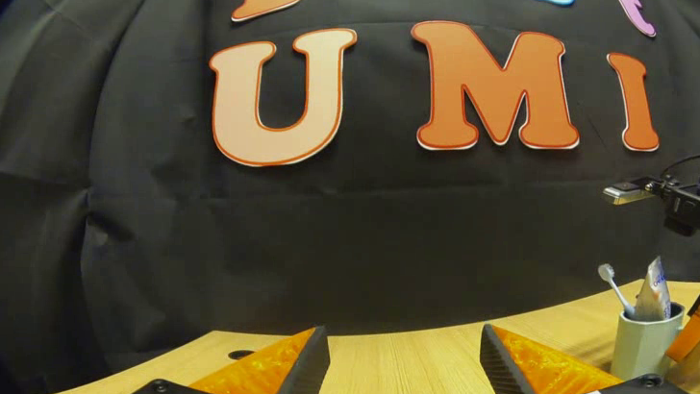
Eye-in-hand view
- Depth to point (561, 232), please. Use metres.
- 0.589m
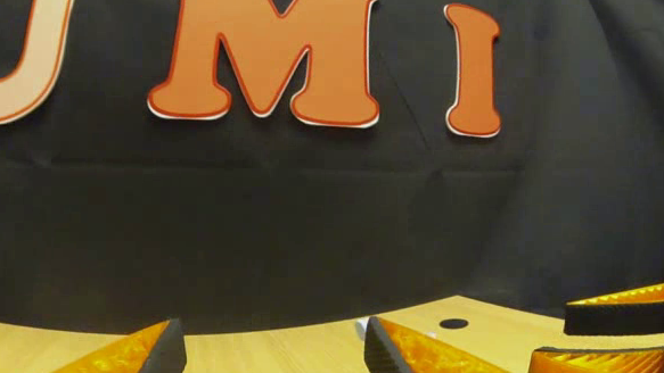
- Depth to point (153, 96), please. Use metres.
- 0.476m
